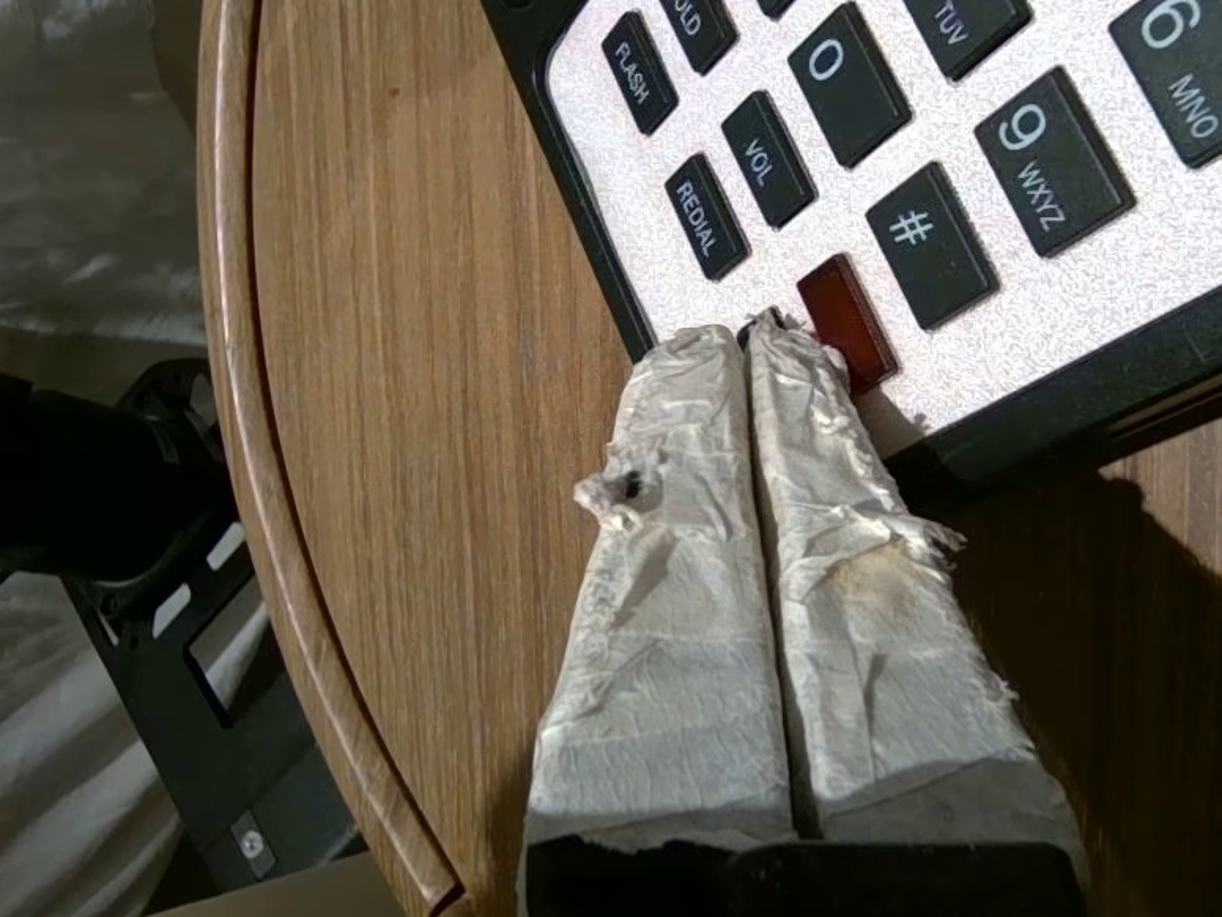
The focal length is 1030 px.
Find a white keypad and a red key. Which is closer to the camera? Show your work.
White keypad: pixel (1027, 38), depth ≈ 9.4 cm
Red key: pixel (847, 323), depth ≈ 11.5 cm
Depths: 9.4 < 11.5
Answer: white keypad
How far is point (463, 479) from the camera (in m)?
0.23
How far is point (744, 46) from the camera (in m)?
0.12
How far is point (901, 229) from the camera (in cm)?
10.8
